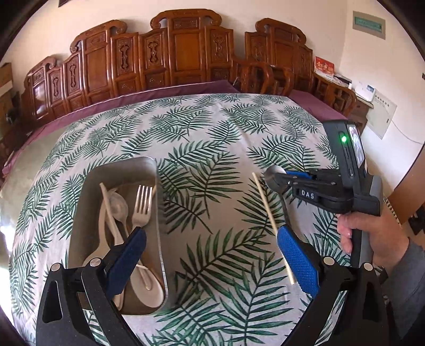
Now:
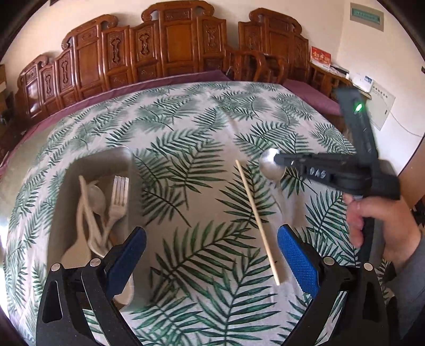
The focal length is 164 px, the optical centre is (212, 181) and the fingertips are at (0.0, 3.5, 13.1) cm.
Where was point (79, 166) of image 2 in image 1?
[99, 174]
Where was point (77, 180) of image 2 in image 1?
[98, 187]
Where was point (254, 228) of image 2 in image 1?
[269, 235]
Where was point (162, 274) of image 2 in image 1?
[187, 278]
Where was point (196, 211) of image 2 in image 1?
[217, 219]
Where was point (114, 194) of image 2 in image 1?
[138, 203]
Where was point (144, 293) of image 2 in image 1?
[170, 296]
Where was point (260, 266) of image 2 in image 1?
[275, 268]
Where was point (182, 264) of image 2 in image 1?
[206, 268]
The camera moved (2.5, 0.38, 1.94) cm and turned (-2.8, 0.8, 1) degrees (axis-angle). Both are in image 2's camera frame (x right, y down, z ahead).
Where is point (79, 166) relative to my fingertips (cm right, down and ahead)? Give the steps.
In image 1: (99, 174)
Lens distortion: too large to triangulate
Depth ≈ 19.4 cm
Right of the camera ≈ -20.9 cm
Down from the camera ≈ -2.3 cm
Offset = (right, down, depth) − fingertips = (-20.9, -2.3, 19.4) − (0.0, 3.5, 13.1) = (-20.9, -5.8, 6.3) cm
Is that point where the fingertips would close? no
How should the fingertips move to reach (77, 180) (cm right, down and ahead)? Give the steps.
In image 1: (98, 187)
Lens distortion: too large to triangulate
Depth ≈ 19.5 cm
Right of the camera ≈ -21.5 cm
Down from the camera ≈ -0.1 cm
Offset = (right, down, depth) − fingertips = (-21.5, -0.1, 19.5) − (0.0, 3.5, 13.1) = (-21.5, -3.6, 6.4) cm
Is that point where the fingertips would close? no
